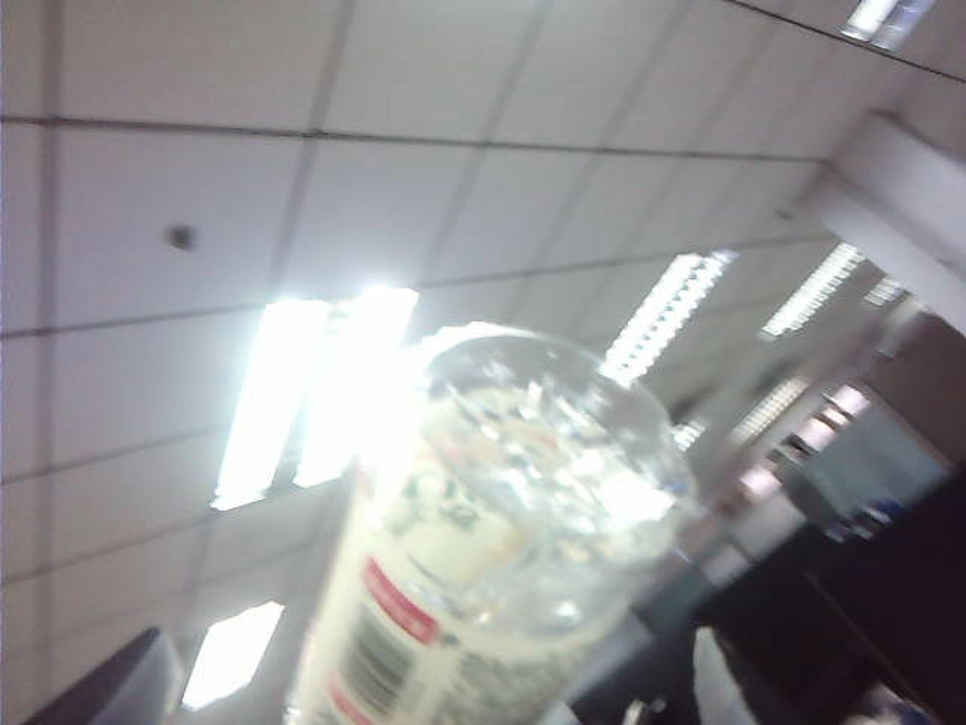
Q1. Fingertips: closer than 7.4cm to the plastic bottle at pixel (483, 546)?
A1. yes

